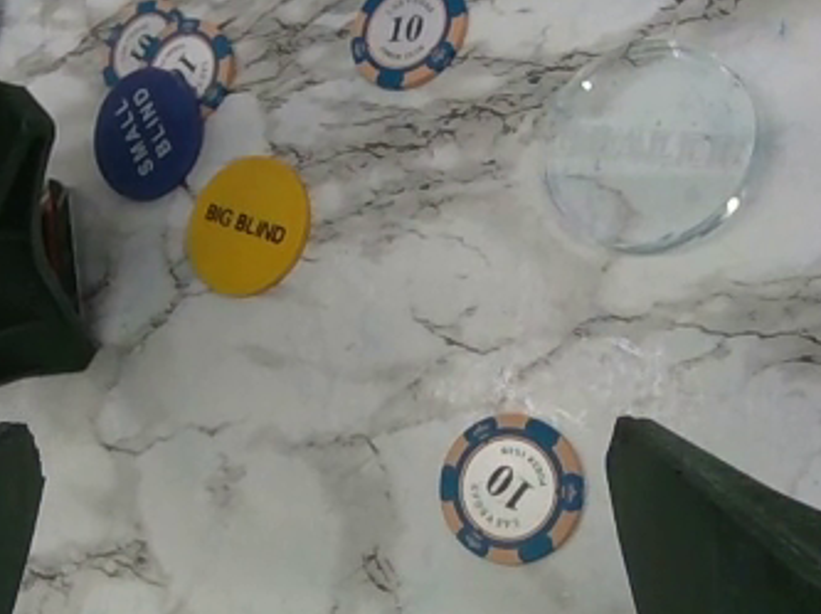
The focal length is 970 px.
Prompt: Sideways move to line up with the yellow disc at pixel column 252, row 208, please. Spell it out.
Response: left three centimetres

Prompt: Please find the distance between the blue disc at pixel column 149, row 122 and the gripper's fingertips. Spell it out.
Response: twenty-three centimetres

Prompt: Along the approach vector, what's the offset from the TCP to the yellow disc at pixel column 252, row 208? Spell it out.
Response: fifteen centimetres

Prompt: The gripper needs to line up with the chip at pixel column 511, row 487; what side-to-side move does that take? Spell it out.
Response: right five centimetres

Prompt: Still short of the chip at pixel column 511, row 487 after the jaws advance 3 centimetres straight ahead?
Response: yes

